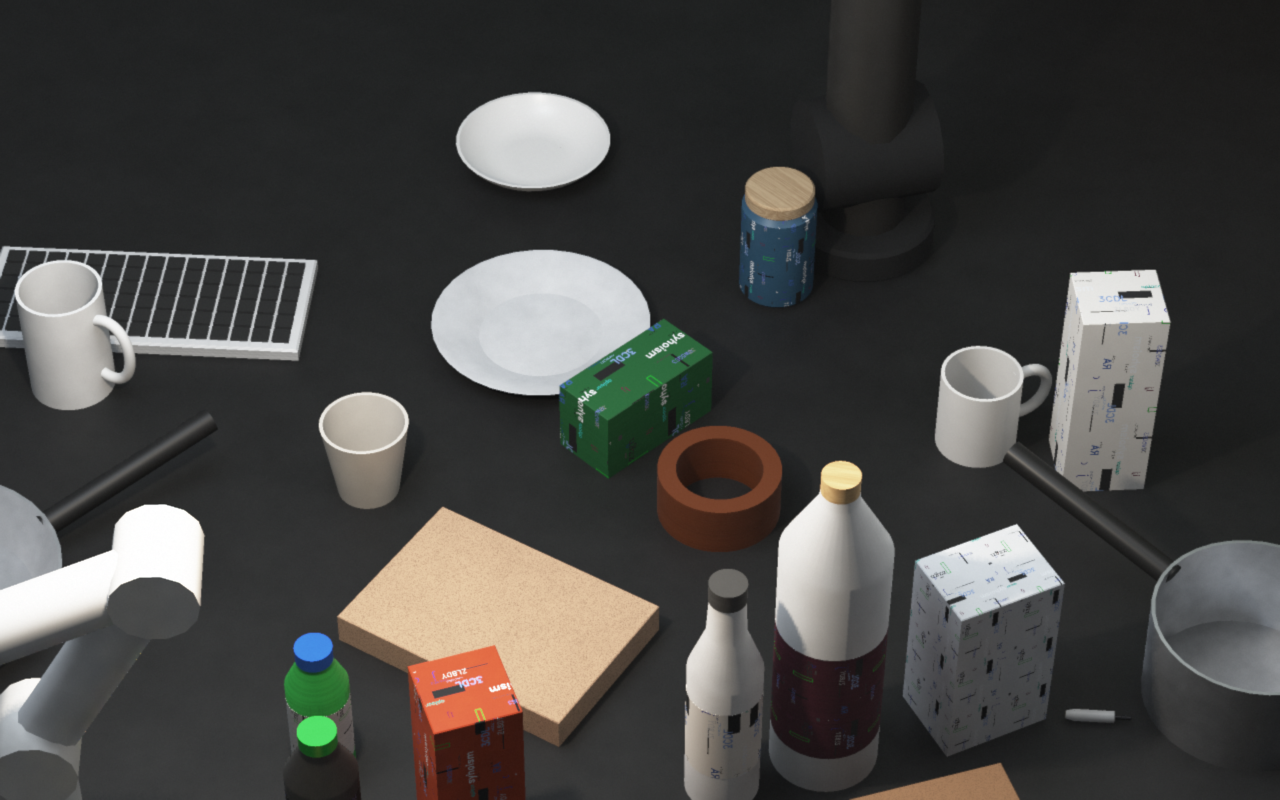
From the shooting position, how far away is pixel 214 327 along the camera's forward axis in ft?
9.41

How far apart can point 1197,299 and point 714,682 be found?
787 millimetres

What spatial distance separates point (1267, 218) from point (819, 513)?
0.88 metres

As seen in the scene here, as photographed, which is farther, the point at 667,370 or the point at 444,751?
the point at 667,370

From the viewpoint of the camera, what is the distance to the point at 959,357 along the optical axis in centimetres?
275.9

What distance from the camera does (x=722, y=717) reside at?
2.40 m

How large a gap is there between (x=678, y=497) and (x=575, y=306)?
0.32 meters

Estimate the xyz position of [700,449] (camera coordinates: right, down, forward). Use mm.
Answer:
(53, 43, 2723)

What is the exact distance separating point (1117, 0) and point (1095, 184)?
31.2 centimetres

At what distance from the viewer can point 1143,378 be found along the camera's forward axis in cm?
265.1

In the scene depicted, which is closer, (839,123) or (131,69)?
(839,123)

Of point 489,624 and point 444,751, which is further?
point 489,624

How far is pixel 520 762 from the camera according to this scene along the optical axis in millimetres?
2341

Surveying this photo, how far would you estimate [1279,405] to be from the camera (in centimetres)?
282.3

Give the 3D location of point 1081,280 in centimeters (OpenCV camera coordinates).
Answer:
(37.5, -10.1, 264.5)

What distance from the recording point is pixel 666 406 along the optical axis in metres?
2.76

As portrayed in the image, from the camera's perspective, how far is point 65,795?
231.1 cm
